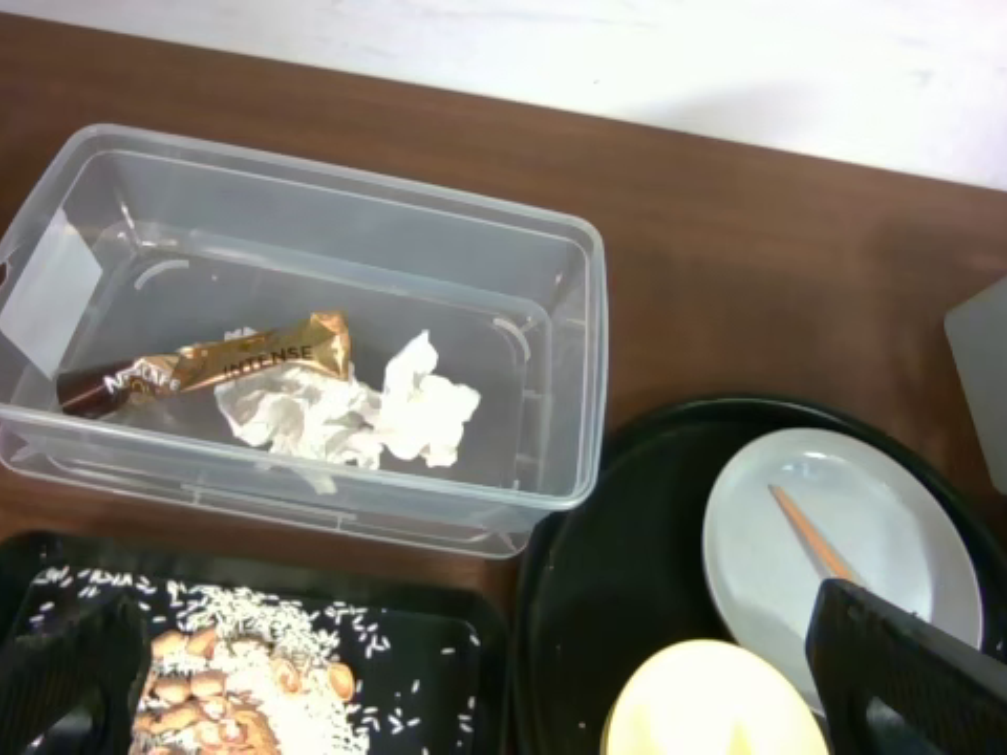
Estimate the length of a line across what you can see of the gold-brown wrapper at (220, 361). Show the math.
Physical size ≈ 16.4 cm
Edge pixels: (58, 387), (348, 342)
Size in the image = √((348 - 58)² + (387 - 342)²) = 293 px
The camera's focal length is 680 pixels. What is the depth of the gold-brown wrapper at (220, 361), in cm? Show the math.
Distance = focal length × physical size / size in the image = 680 × 16.4 / 293 = 38.1 cm
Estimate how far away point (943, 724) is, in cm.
7.0
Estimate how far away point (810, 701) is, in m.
0.404
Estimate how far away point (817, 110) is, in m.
0.607
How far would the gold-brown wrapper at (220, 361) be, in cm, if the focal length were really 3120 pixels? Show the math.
Distance = focal length × physical size / size in the image = 3120 × 16.4 / 293 = 174.6 cm
